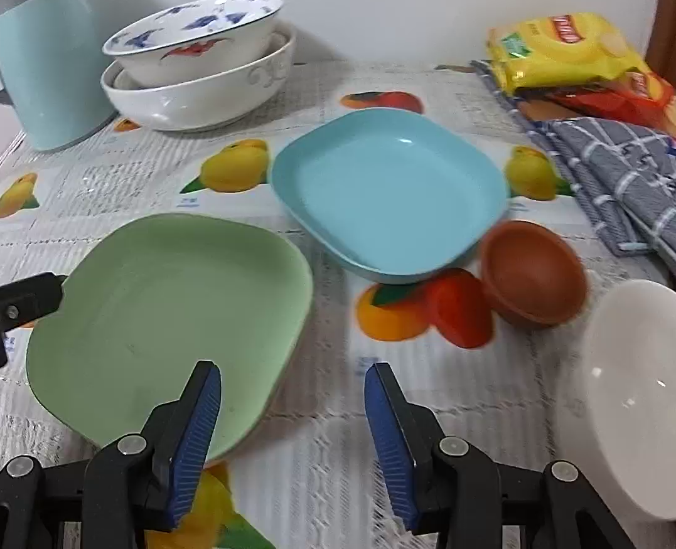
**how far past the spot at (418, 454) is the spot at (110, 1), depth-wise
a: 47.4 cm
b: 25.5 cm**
b

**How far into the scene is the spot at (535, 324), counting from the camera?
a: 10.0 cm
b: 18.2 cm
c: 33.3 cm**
b

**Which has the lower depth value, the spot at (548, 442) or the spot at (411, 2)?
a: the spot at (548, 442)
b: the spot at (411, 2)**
a

